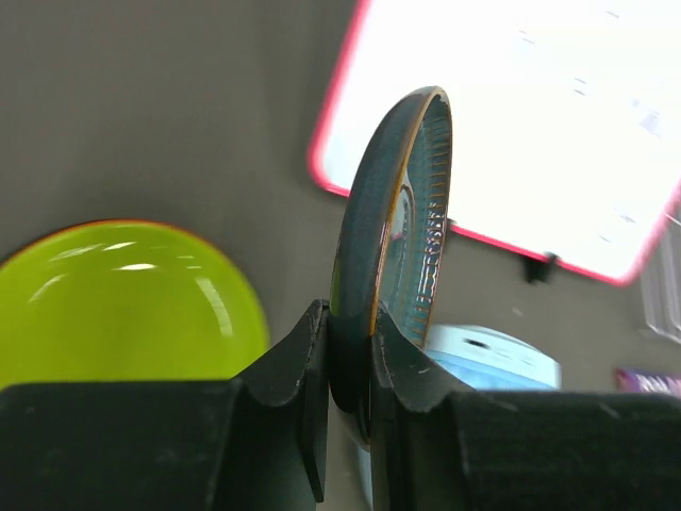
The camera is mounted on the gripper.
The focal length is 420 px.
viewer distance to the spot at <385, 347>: 9.8 centimeters
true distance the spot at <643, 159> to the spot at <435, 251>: 34.2 centimeters
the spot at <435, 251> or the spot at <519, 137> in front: the spot at <435, 251>
